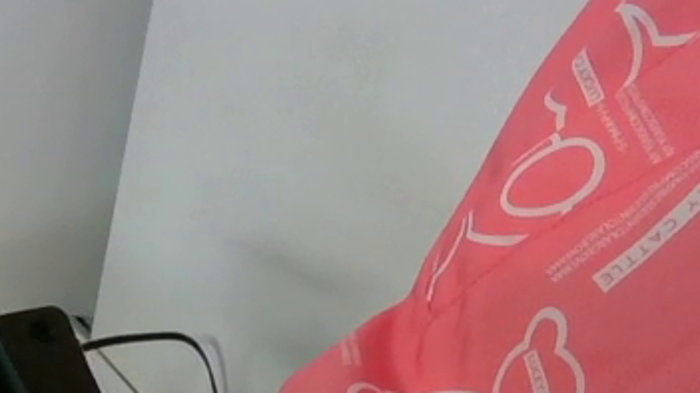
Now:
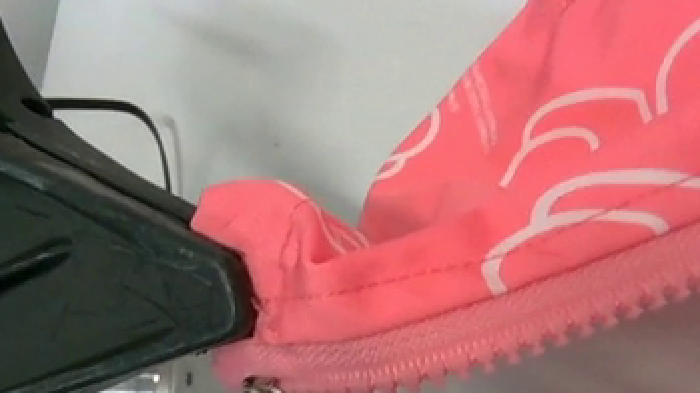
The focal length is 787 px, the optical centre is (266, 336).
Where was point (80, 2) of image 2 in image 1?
[130, 229]
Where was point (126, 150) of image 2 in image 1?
[177, 359]
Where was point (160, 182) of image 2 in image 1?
[208, 390]
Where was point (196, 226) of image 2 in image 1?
moved
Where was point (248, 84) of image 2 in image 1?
[276, 317]
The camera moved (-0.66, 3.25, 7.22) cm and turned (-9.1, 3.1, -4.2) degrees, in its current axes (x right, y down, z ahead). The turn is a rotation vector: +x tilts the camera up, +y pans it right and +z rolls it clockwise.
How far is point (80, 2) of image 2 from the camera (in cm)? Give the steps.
Same point in image 1: (130, 229)
Lens distortion: small
Corrected for the turn = (130, 229) rotated by (9.1, -3.1, 4.2) degrees = (93, 84)
Parallax in y = 84 - 2 = 82 px
Pixels from centre = 84 - 336 = -252 px
Depth = (focal length * move down - pixels from centre * move ahead) / parallax = (787 * 3.25 - (-252) * 7.22) / 82 = (2557.75 - (-1819.44)) / 82 = 4377.19 / 82 = 53.4 cm
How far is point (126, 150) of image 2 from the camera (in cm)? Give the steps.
Same point in image 1: (177, 359)
Lens distortion: small
Corrected for the turn = (177, 359) rotated by (9.1, -3.1, 4.2) degrees = (136, 225)
Parallax in y = 225 - 150 = 75 px
Pixels from centre = 225 - 336 = -111 px
Depth = (focal length * move down - pixels from centre * move ahead) / parallax = (787 * 3.25 - (-111) * 7.22) / 75 = (2557.75 - (-801.42)) / 75 = 3359.17 / 75 = 44.8 cm
